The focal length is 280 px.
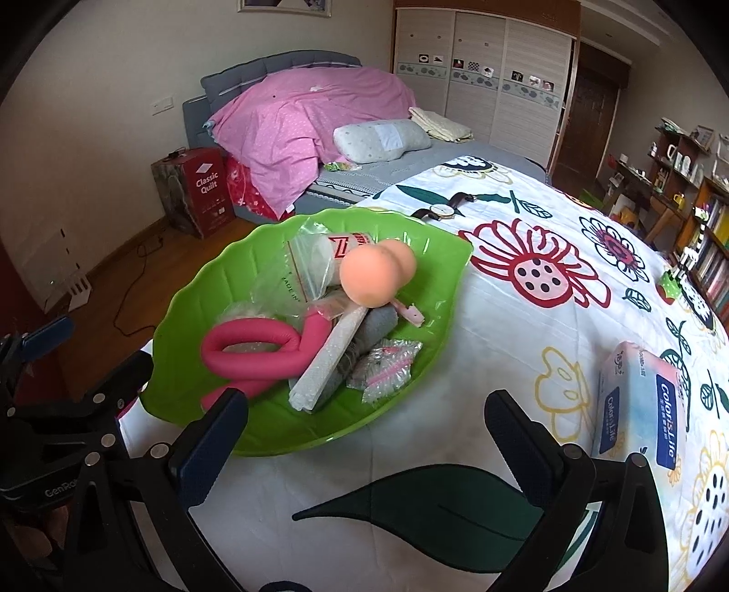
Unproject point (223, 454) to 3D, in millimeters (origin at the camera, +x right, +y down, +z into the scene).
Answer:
(-50, 52, 81)

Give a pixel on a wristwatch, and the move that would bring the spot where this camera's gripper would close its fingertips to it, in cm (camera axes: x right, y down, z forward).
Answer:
[444, 210], offset (9.6, -15.9, 19.4)

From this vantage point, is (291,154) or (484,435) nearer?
(484,435)

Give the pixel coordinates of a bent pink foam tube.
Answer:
[255, 349]

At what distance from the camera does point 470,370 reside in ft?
0.613

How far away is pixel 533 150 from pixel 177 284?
12.291 feet

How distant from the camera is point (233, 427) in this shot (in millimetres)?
91

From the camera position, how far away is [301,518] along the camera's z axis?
0.123 metres

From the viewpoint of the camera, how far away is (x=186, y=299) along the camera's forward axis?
176mm

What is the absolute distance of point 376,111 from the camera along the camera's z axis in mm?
1480

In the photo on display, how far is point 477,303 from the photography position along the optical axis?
22.7cm

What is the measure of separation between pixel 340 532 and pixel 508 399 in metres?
0.115

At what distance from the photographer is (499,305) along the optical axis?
0.744 ft

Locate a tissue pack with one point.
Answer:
(642, 410)

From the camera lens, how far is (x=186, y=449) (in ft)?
0.207

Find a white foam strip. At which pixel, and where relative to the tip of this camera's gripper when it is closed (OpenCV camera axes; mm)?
(326, 364), offset (-19, -10, 0)

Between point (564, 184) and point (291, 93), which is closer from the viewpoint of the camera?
point (291, 93)

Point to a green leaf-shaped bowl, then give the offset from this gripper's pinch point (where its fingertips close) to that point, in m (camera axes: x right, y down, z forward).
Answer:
(192, 292), offset (-0.130, -0.049, 0.051)

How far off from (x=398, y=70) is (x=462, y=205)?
3.918 meters

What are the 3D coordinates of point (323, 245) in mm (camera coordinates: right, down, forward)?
(-28, -43, 185)

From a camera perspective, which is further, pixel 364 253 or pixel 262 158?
pixel 262 158

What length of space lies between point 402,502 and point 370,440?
4.4cm
